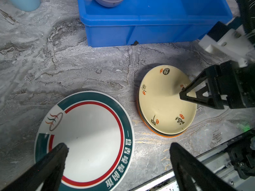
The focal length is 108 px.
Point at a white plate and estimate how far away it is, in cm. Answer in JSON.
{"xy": [87, 135], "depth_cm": 22.0}
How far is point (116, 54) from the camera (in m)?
0.289
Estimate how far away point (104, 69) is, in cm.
27.1
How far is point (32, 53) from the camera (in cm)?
24.6
